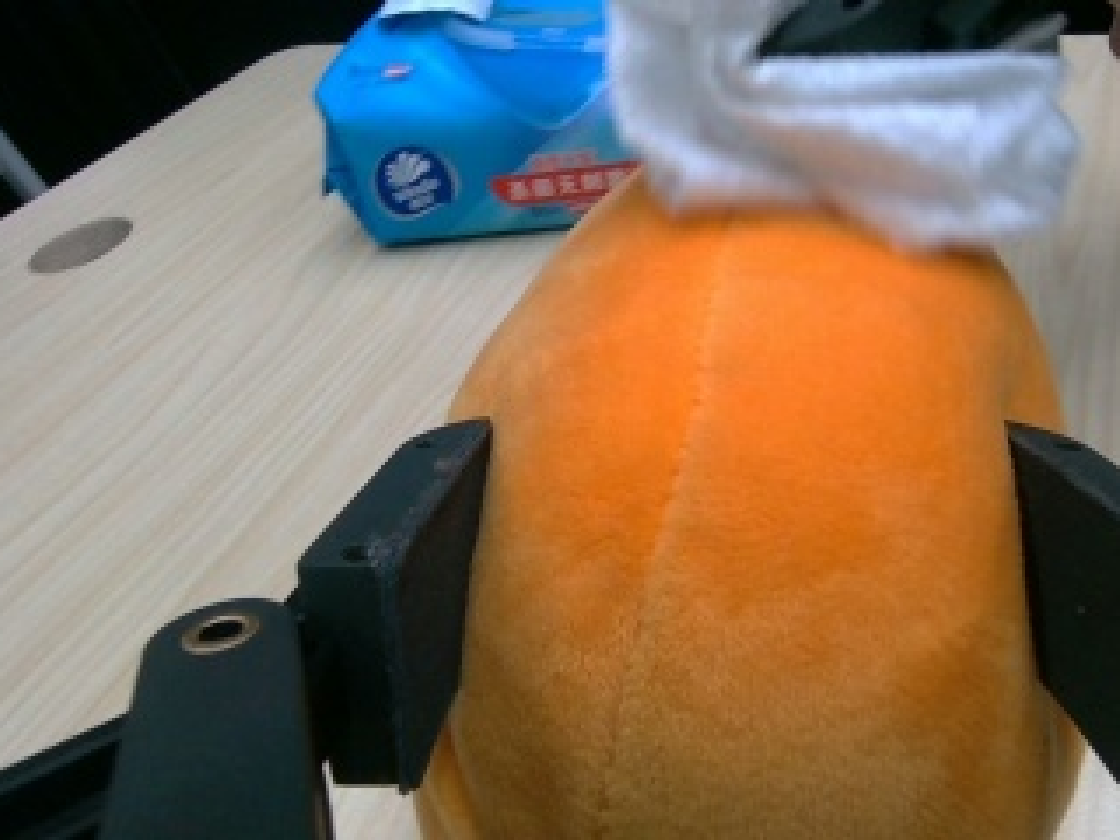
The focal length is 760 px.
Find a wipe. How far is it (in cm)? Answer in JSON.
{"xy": [838, 120], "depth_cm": 8.9}
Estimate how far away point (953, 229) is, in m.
0.099
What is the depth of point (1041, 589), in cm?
8.0
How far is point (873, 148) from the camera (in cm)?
9.0
